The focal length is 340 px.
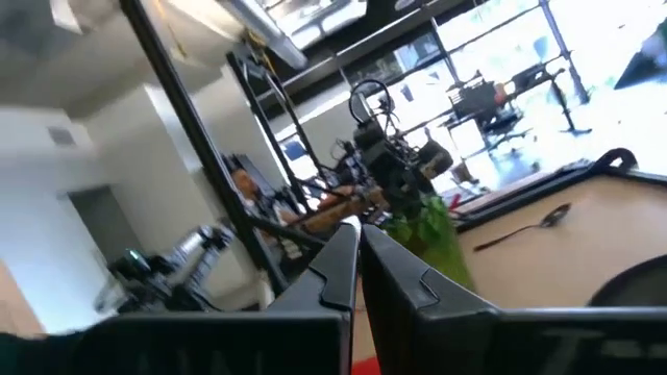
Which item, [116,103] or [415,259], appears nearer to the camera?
[415,259]

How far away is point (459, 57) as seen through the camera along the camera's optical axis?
16.133 feet

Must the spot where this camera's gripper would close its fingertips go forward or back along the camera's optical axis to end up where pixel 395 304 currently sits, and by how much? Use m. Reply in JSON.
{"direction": "back", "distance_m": 0.040}

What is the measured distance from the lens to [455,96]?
195.74 inches

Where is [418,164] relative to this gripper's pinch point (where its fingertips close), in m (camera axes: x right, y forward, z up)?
(0.135, 0.465, 0.058)

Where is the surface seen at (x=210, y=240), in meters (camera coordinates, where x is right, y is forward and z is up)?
(-0.382, 1.059, -0.165)

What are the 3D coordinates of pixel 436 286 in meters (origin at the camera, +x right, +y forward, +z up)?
(0.021, 0.067, -0.020)

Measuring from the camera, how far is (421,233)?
482 mm

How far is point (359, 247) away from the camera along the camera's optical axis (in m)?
0.092

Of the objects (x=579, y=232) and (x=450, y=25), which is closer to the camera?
(x=579, y=232)

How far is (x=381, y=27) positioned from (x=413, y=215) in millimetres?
5145

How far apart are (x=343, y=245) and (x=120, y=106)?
5009 millimetres

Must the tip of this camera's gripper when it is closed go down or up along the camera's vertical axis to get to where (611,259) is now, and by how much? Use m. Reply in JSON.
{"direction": "down", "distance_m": 0.077}

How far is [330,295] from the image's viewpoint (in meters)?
0.064

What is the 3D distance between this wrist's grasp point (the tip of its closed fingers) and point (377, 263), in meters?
0.027

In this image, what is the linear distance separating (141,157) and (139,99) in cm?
72.2

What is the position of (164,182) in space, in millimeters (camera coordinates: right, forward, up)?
(-2107, 4236, 55)

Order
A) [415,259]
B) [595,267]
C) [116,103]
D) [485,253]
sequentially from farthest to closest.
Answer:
[116,103] → [485,253] → [595,267] → [415,259]

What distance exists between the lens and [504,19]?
15.718ft

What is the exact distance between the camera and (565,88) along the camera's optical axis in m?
4.756

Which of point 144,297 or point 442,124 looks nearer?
point 144,297

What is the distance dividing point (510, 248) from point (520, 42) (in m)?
5.297

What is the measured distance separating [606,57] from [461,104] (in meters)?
1.961

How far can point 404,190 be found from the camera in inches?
22.62

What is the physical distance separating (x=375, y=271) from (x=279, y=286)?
78.0 cm

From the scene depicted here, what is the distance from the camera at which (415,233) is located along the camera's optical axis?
0.488 meters

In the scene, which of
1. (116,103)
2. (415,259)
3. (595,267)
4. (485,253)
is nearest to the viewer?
(415,259)
